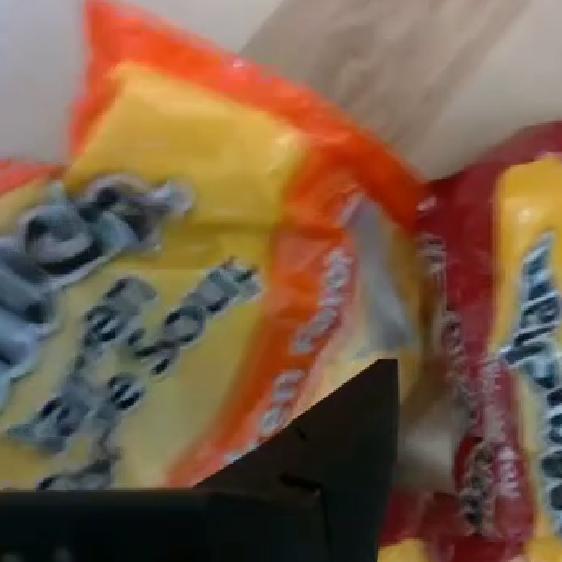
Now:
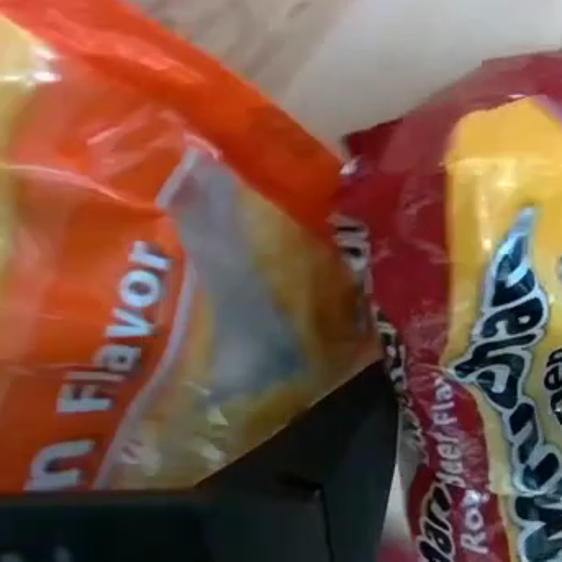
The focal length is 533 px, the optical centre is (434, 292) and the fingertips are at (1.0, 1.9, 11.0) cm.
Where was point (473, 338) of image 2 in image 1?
[514, 326]
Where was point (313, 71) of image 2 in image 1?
[429, 139]
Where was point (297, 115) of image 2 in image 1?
[413, 172]
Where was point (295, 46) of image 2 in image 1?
[419, 123]
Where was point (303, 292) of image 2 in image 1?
[420, 290]
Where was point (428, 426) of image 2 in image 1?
[478, 395]
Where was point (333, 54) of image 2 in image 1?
[442, 127]
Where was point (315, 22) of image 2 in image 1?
[432, 107]
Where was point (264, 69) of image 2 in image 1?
[399, 140]
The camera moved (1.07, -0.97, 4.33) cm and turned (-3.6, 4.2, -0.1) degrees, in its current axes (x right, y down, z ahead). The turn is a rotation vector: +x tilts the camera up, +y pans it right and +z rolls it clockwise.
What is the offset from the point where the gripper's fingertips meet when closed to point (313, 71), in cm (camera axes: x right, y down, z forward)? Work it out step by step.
In image 1: (429, 139)
Lens distortion: small
Corrected for the turn = (429, 139) rotated by (3.6, -4.2, 0.1) degrees = (390, 101)
Disparity in x = 390 - 313 = 77 px
Pixels from centre = 390 - 434 = -44 px
Depth = (focal length · move right - pixels from centre · move ahead) / disparity = (533 · 1.07 - (-44) · 4.33) / 77 = (570.31 - (-190.52)) / 77 = 760.83 / 77 = 9.9 cm
Right of the camera = (x - centre x) · depth / focal length = (313 - 434) · 9.9 / 533 = -2.2 cm
Down from the camera = (y - centre y) · depth / focal length = (71 - 292) · 9.9 / 533 = -4.1 cm
From the fingertips = (right, down, depth) - fingertips = (-2.2, -4.1, 9.9) - (1.0, 1.9, 11.0) = (-3.2, -6.0, -1.1) cm
Between the fingers? no
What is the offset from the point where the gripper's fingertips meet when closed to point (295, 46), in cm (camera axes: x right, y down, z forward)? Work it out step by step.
In image 1: (419, 123)
Lens distortion: small
Corrected for the turn = (419, 123) rotated by (3.6, -4.2, 0.1) degrees = (379, 84)
Disparity in x = 379 - 295 = 84 px
Pixels from centre = 379 - 434 = -55 px
Depth = (focal length · move right - pixels from centre · move ahead) / disparity = (533 · 1.07 - (-55) · 4.33) / 84 = (570.31 - (-238.15)) / 84 = 808.46 / 84 = 9.6 cm
Right of the camera = (x - centre x) · depth / focal length = (295 - 434) · 9.6 / 533 = -2.5 cm
Down from the camera = (y - centre y) · depth / focal length = (46 - 292) · 9.6 / 533 = -4.4 cm
From the fingertips = (right, down, depth) - fingertips = (-2.5, -4.4, 9.6) - (1.0, 1.9, 11.0) = (-3.5, -6.3, -1.4) cm
Between the fingers? no
